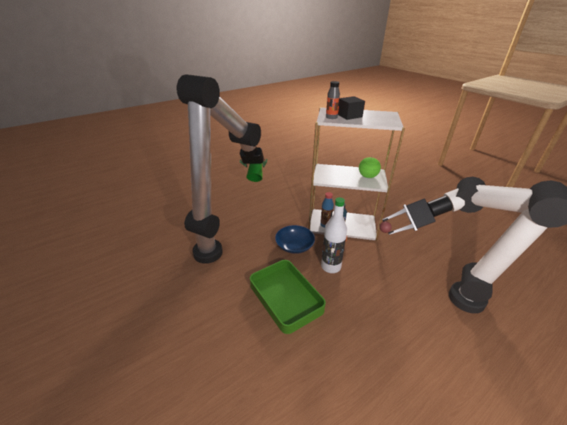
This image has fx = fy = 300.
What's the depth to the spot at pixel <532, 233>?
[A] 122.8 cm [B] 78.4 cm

B

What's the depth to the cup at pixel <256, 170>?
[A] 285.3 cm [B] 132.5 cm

B

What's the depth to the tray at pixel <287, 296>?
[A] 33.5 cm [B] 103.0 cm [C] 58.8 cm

B

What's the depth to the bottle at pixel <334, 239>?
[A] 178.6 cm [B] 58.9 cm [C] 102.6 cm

C

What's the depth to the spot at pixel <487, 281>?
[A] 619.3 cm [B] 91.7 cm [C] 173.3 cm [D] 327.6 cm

B

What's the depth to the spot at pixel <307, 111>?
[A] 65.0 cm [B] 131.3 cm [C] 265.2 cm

C

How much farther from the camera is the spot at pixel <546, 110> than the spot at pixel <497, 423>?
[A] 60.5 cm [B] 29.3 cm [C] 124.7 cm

A

